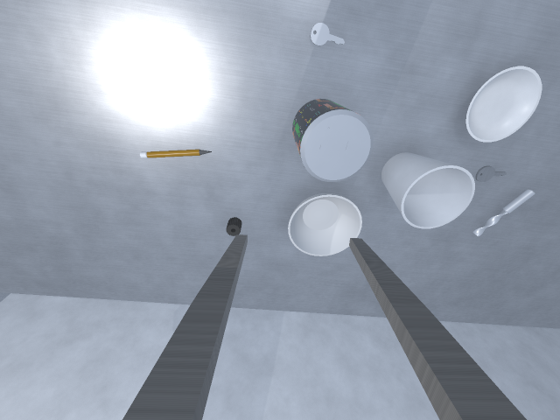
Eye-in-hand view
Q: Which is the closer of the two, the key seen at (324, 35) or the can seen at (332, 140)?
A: Between the key seen at (324, 35) and the can seen at (332, 140), the one closer to the camera is the can.
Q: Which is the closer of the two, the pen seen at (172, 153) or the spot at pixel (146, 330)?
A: Between the pen seen at (172, 153) and the spot at pixel (146, 330), the one closer to the camera is the pen seen at (172, 153).
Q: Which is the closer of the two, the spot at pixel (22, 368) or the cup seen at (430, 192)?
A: Between the spot at pixel (22, 368) and the cup seen at (430, 192), the one closer to the camera is the cup seen at (430, 192).
